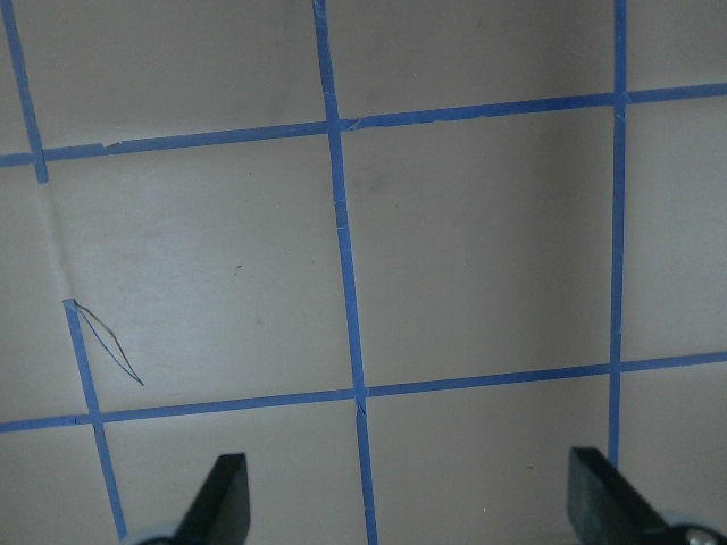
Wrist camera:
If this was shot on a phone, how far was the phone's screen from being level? Approx. 13°.
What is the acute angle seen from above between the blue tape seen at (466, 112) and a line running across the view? Approx. 6°.
